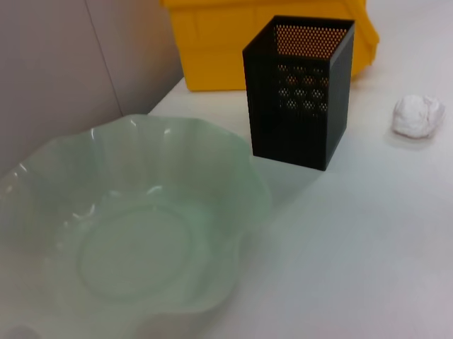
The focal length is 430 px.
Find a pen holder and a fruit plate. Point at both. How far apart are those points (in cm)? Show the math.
Pen holder: pixel (300, 106), depth ≈ 35.2 cm
Fruit plate: pixel (134, 247), depth ≈ 34.2 cm
Offset in the image plane ≈ 17.5 cm
Depth offset = 35.2 - 34.2 = 1.0 cm
Distance = √(offset in the image plane² + depth offset²) = √(17.5² + 1.0²) = 17.5 cm
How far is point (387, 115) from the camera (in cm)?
43.6
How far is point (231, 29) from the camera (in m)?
0.453
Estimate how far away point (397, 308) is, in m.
0.280
